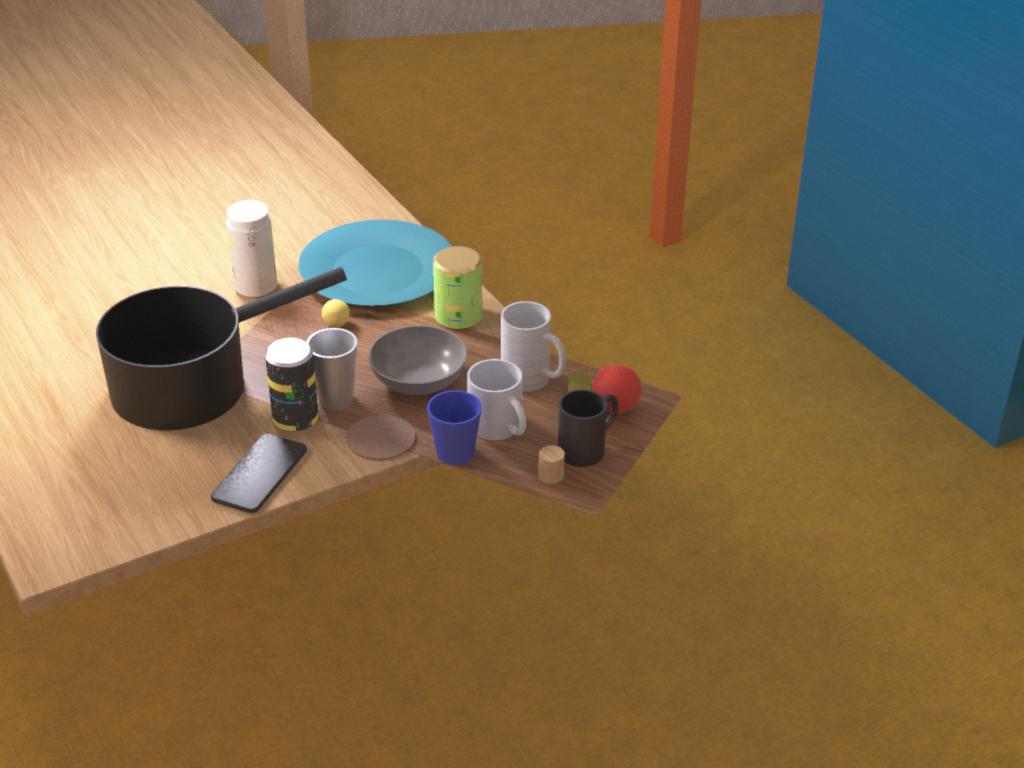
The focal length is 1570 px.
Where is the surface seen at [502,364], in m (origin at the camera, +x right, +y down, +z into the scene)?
(-0.013, -0.028, 2.223)

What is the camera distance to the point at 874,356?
11.845 ft

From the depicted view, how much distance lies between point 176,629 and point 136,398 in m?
0.849

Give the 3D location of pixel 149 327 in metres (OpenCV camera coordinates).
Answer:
(-0.540, -0.084, 2.337)

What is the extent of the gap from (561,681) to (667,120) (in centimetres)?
152.8

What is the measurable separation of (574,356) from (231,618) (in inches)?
41.98

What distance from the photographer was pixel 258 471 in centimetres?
214.6

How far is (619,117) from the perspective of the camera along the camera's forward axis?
4524 mm

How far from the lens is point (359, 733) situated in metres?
2.728

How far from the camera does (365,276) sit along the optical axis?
99.82 inches

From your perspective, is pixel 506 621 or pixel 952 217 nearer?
pixel 506 621

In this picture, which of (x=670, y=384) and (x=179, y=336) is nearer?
(x=179, y=336)

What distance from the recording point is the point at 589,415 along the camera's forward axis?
2.190 meters

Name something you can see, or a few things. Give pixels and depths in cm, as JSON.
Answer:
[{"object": "phone", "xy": [258, 473], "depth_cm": 214.3}, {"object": "cup", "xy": [454, 425], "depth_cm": 211.4}]

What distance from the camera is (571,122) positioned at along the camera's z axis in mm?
4498

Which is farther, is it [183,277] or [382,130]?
[382,130]

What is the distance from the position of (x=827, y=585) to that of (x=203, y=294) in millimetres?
1378

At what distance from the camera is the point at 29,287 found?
251.3 centimetres
